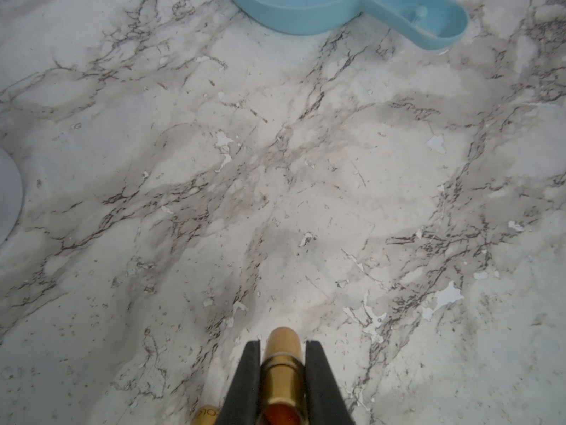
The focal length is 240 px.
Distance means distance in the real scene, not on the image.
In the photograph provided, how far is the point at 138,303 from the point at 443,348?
20.0 cm

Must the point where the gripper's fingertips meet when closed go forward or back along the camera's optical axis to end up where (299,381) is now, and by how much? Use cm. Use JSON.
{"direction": "back", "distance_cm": 1.9}

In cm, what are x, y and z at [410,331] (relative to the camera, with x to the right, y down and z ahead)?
(8.5, 7.4, 15.9)

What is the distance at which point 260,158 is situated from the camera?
0.175m

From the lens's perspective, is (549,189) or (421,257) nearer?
(421,257)

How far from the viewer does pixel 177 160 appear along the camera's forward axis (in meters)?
0.170

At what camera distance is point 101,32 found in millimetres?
187

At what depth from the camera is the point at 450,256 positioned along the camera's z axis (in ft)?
0.563

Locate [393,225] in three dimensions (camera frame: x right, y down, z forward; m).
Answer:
(0.079, 0.009, 0.173)

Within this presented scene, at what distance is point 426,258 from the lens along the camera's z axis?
0.558ft

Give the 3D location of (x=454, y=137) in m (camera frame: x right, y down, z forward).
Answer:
(0.135, -0.055, 0.192)

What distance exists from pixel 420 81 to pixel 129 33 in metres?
0.238

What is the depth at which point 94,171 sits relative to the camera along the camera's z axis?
163 millimetres

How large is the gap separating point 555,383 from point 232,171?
25.6 centimetres

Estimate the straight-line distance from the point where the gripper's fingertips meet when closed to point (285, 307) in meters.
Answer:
0.061

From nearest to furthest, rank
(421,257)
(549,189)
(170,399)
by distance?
(170,399), (421,257), (549,189)

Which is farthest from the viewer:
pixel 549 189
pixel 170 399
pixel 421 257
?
pixel 549 189

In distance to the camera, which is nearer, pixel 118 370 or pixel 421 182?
pixel 118 370

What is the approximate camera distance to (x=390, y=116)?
0.191 meters

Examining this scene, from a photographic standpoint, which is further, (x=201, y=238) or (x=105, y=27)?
(x=105, y=27)

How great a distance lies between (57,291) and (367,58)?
10.80 inches

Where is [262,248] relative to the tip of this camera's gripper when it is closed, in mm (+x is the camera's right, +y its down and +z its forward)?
(-12, -29, 67)

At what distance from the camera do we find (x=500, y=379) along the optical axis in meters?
0.157

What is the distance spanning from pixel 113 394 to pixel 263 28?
26.4 cm

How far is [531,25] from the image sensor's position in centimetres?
22.3

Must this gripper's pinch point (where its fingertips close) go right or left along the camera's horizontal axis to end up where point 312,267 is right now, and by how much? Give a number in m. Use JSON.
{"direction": "right", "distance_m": 0.022}

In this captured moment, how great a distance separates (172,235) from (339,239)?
0.374 feet
